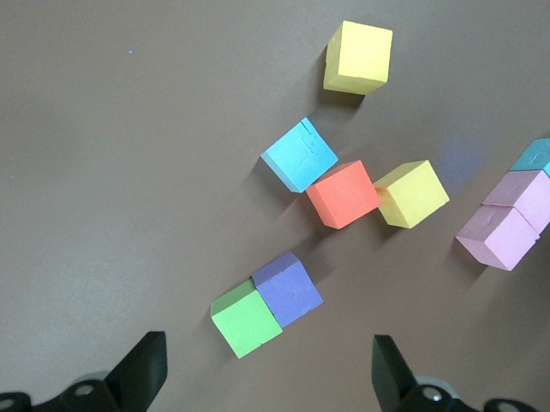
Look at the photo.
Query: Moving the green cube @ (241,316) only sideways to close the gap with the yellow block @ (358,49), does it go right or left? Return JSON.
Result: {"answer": "right"}
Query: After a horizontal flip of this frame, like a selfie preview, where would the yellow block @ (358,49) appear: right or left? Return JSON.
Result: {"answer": "left"}
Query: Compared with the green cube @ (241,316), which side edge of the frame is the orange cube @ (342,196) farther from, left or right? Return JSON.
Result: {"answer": "left"}
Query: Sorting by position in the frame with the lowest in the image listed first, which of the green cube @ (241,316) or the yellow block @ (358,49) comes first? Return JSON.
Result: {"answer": "the green cube"}
